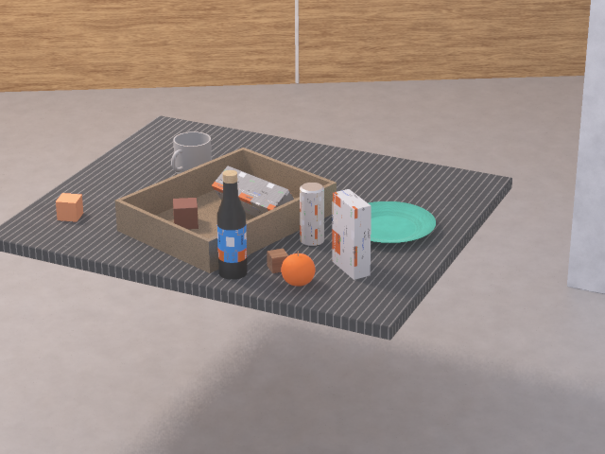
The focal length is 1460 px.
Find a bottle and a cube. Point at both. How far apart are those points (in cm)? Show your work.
Bottle: pixel (232, 231), depth: about 300.3 cm
Cube: pixel (185, 213), depth: about 324.2 cm
Difference in the image plane: about 12.1 cm
Depth difference = 324.2 - 300.3 = 23.9 cm
Distance = sqrt(difference in the image plane^2 + depth difference^2) = sqrt(12.1^2 + 23.9^2) = 26.8 cm
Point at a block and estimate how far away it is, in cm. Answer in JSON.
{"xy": [276, 259], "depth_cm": 306.4}
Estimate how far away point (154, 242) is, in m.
3.18
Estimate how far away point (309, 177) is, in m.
3.35
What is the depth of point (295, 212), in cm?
322.9
